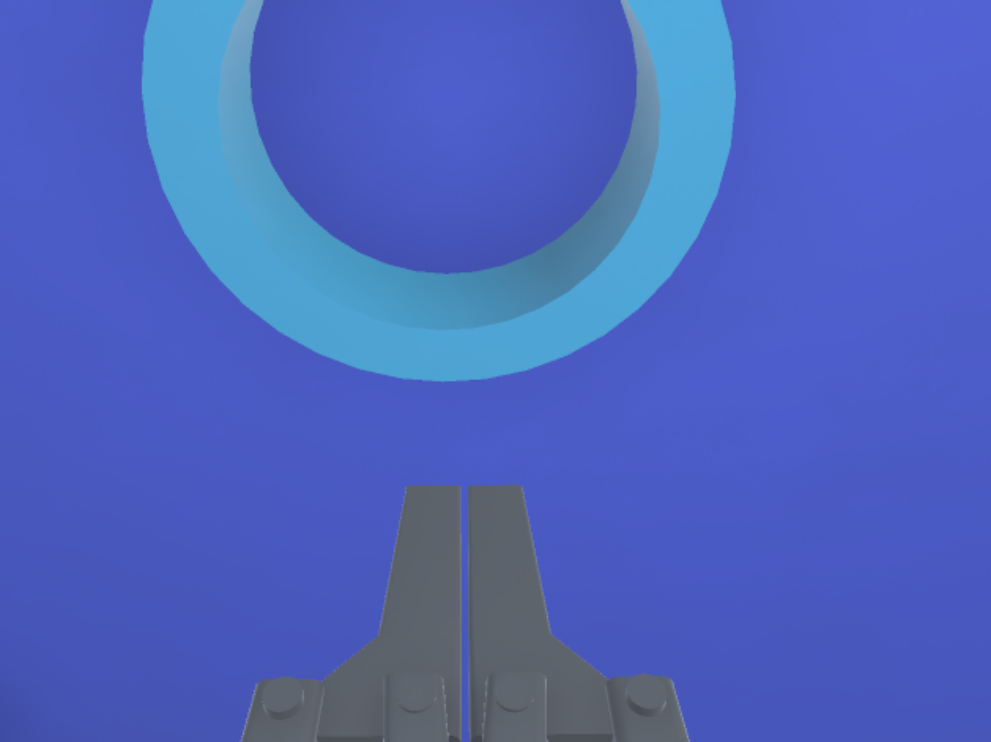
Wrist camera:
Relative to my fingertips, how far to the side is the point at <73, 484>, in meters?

Left: 0.104 meters

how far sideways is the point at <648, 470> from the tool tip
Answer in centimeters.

Right: 4.8 centimeters

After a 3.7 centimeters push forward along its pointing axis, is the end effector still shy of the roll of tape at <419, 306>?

Yes

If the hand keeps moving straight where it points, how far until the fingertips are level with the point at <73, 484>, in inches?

2.8 inches

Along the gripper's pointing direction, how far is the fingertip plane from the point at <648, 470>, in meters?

0.069 meters

